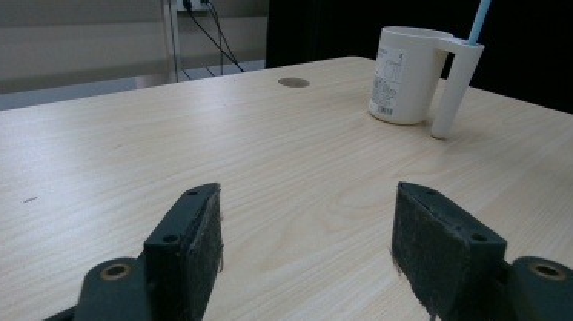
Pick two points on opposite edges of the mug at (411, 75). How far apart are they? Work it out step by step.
Real size ≈ 9.6 cm
Endpoints: (376, 64), (464, 92)
Apparent size = √((464 - 376)² + (92 - 64)²) = 92 px
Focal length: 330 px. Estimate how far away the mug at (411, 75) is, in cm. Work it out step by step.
Distance = focal length × real size / apparent size = 330 × 9.6 / 92 = 34.4 cm
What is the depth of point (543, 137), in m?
0.389
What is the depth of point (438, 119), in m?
0.356
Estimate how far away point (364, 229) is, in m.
0.230
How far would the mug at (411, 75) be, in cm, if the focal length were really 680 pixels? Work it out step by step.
Distance = focal length × real size / apparent size = 680 × 9.6 / 92 = 71.0 cm
